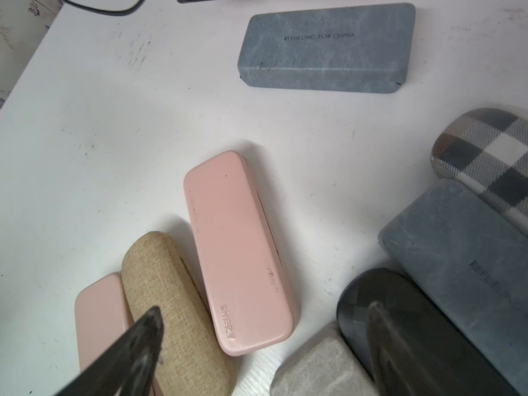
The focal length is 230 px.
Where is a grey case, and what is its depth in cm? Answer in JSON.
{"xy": [332, 49], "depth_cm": 21.1}
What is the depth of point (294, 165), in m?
0.23
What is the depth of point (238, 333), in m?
0.19
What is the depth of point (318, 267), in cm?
20.6
